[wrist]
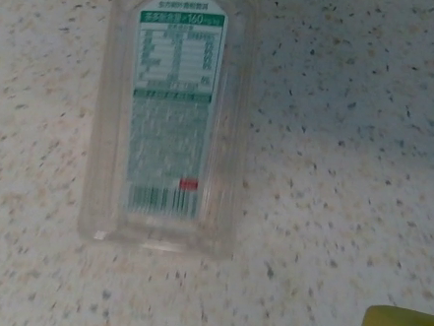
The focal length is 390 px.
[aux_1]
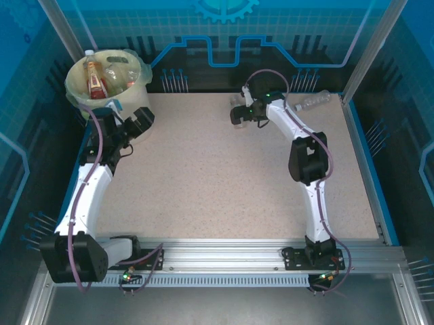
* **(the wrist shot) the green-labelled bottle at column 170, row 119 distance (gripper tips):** 7 centimetres
